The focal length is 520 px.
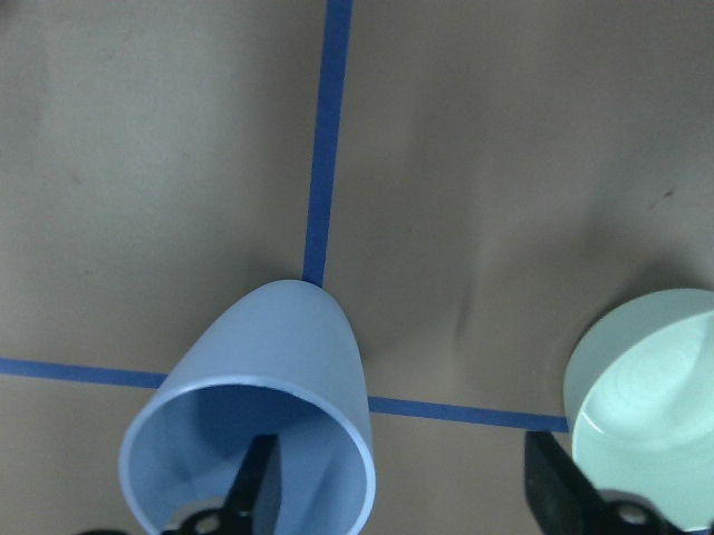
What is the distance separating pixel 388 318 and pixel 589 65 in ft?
0.454

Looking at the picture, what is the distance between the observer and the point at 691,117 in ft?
0.700

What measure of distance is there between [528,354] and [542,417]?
0.132ft

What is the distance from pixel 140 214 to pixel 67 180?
3.4 centimetres

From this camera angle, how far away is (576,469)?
0.134 m

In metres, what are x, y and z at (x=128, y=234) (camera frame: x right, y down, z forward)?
(-0.106, -0.016, 0.236)

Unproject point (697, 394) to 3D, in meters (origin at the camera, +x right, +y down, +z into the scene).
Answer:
(0.173, 0.064, 0.265)

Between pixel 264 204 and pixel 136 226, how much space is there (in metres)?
0.060

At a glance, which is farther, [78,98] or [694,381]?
[694,381]

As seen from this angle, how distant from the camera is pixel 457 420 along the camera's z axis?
27.4cm

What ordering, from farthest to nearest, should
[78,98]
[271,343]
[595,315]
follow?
[595,315]
[78,98]
[271,343]

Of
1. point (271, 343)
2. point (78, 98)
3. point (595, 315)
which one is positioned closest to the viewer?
point (271, 343)

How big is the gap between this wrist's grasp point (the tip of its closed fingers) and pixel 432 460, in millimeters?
136

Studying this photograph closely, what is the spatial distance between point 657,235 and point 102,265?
256mm

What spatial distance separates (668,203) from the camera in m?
0.228

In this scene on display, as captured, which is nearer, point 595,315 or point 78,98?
point 78,98

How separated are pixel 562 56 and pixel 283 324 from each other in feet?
0.496

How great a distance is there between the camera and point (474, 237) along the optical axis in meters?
0.235

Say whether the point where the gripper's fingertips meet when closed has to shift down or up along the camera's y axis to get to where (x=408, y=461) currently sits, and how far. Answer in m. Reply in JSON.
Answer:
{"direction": "down", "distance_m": 0.049}

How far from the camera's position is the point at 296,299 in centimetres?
21.4

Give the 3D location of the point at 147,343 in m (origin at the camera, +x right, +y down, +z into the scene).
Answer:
(-0.106, 0.037, 0.259)

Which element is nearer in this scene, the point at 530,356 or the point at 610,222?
the point at 610,222

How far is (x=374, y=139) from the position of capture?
219 millimetres

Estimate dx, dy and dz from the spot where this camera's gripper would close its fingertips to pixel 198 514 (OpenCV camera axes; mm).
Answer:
(-48, -3, -46)

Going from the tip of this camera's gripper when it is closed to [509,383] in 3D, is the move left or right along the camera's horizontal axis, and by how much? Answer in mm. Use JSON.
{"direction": "right", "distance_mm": 64}

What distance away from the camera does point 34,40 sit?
20.5 cm

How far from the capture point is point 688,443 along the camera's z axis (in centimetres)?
27.2
